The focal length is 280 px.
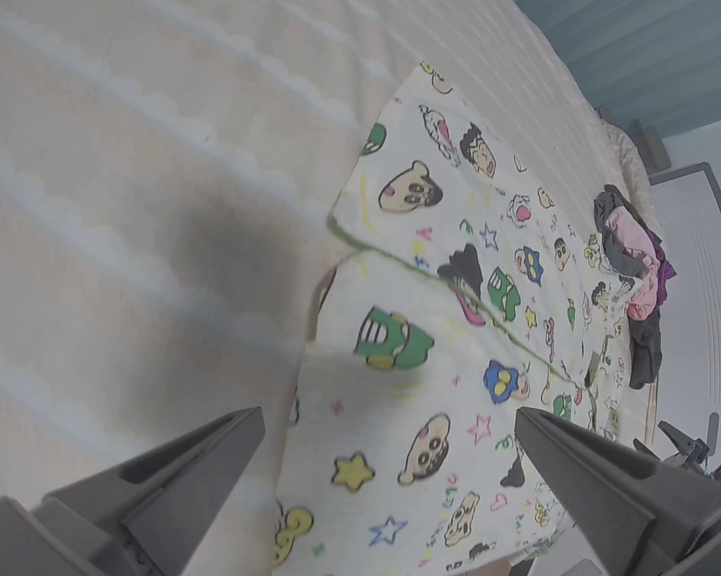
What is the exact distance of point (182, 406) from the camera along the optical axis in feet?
0.37

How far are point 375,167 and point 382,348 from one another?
0.12 m

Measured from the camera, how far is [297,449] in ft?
0.42

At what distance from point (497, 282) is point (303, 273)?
0.545 feet

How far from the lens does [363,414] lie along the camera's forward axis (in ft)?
0.46

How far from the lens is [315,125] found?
0.17 metres

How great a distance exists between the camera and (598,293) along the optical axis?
0.37 meters

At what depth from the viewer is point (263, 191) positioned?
0.15 metres

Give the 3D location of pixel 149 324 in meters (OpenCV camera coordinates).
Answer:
(-0.097, 0.017, 0.111)

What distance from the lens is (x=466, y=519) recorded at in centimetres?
16.5

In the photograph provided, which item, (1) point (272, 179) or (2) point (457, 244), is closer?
(1) point (272, 179)

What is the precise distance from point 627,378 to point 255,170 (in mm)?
844

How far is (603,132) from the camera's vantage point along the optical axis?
0.75 meters

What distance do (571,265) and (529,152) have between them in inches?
6.70

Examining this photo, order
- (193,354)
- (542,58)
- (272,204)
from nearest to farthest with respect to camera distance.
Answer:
(193,354)
(272,204)
(542,58)

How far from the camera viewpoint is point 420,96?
0.727 ft

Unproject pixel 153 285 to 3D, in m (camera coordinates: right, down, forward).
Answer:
(-0.097, -0.001, 0.114)

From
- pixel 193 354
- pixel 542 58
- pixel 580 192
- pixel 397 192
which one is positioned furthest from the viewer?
pixel 542 58

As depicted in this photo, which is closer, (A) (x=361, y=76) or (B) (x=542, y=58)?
(A) (x=361, y=76)

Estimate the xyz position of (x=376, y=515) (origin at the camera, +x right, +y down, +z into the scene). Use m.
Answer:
(0.006, 0.128, 0.129)

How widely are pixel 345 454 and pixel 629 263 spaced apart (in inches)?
26.69

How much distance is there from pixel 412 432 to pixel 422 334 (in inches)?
2.31

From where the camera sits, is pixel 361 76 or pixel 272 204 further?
pixel 361 76
